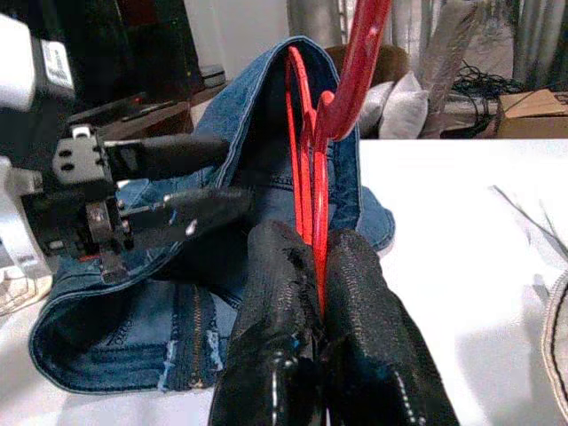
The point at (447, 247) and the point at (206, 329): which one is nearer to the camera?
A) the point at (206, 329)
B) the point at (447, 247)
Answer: A) the point at (206, 329)
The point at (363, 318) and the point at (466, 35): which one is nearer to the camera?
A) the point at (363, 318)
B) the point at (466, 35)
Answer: A) the point at (363, 318)
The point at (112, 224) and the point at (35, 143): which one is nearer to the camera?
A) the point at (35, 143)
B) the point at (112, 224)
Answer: A) the point at (35, 143)
